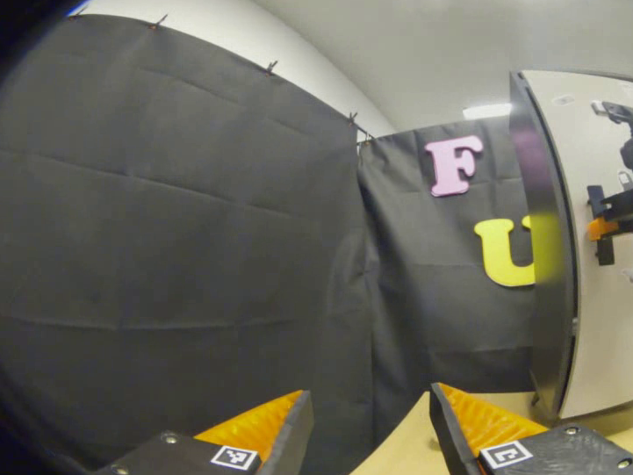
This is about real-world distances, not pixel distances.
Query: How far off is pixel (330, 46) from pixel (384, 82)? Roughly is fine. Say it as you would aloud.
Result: Seventy-nine centimetres
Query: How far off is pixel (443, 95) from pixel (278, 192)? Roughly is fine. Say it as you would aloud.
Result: Two hundred seventy-one centimetres
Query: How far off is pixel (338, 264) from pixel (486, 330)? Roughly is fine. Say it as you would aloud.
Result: Sixty-nine centimetres
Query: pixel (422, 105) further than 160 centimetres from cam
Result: Yes
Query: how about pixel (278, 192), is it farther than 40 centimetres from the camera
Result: Yes
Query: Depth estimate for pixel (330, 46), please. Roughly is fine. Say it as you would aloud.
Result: Two hundred nine centimetres
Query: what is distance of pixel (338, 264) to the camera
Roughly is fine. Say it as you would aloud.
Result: One hundred twenty centimetres
